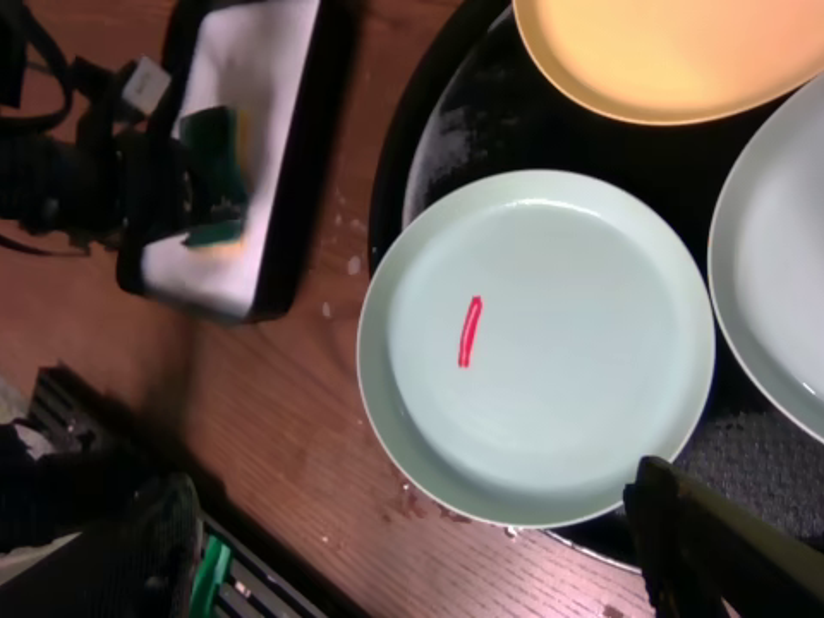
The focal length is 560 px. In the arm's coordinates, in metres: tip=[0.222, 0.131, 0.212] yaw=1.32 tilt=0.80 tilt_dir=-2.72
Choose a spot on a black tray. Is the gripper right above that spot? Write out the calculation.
Black tray: pixel (448, 103)
Going straight down, the gripper lands at: (635, 439)
Offset right in the picture ≈ -0.100 m
Offset up in the picture ≈ 0.206 m
Picture right, in the arm's axes = (cos(yaw), sin(yaw)) = (cos(1.32), sin(1.32)) = (0.248, 0.969)
Picture up, in the arm's axes = (-sin(yaw), cos(yaw)) = (-0.969, 0.248)
Move = offset right × picture right + offset up × picture up = -0.100 × (0.248, 0.969) + 0.206 × (-0.969, 0.248) = (-0.224, -0.046) m
New position = tip + move = (0.222, 0.131) + (-0.224, -0.046) = (-0.002, 0.085) m
Length of the move = √((-0.224)² + (-0.046)²) = 0.229 m
Lined up (within 0.02 m)? 0.229 ≥ 0.02, so no
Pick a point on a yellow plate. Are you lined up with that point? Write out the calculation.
Yellow plate: pixel (697, 54)
Going straight down, the gripper lands at: (635, 439)
Offset right in the picture ≈ 0.042 m
Offset up in the picture ≈ 0.186 m
Picture right, in the arm's axes = (cos(yaw), sin(yaw)) = (cos(1.32), sin(1.32)) = (0.248, 0.969)
Picture up, in the arm's axes = (-sin(yaw), cos(yaw)) = (-0.969, 0.248)
Move = offset right × picture right + offset up × picture up = 0.042 × (0.248, 0.969) + 0.186 × (-0.969, 0.248) = (-0.170, 0.087) m
New position = tip + move = (0.222, 0.131) + (-0.170, 0.087) = (0.052, 0.218) m
Length of the move = √((-0.170)² + 0.087²) = 0.191 m
Lined up (within 0.02 m)? 0.191 ≥ 0.02, so no
